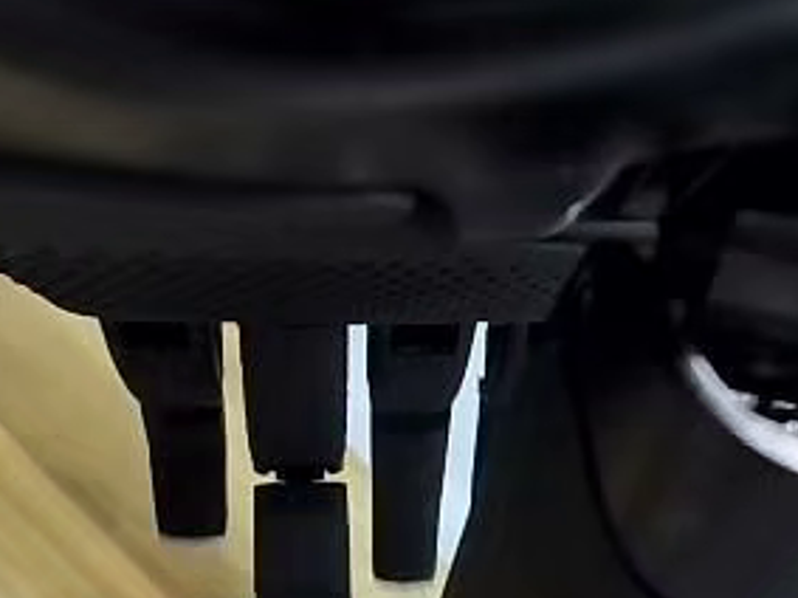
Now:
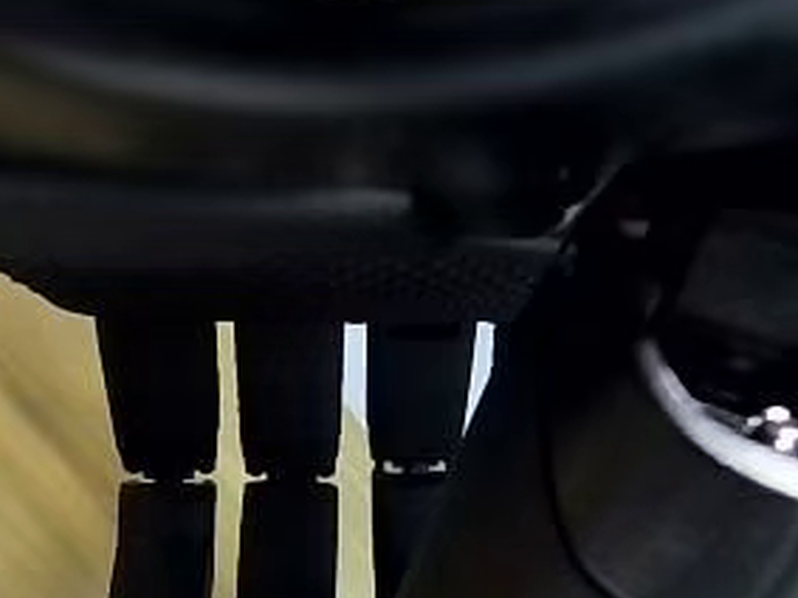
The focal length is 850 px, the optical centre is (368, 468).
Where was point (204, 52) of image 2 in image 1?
on the gripper
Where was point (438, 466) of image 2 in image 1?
hidden
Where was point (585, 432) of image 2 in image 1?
on the gripper
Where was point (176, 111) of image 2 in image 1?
on the gripper
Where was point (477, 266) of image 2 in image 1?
on the gripper
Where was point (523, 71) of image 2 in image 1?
on the gripper
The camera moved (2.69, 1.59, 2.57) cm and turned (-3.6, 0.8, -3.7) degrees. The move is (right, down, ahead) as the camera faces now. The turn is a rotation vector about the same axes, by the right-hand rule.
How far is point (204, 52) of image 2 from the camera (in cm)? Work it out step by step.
Same point in image 1: it moves with the camera, so can't triangulate
Estimated depth ≈ 4.7 cm
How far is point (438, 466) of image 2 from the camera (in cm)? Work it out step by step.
Same point in image 1: hidden, so can't triangulate
Estimated depth ≈ 14.8 cm
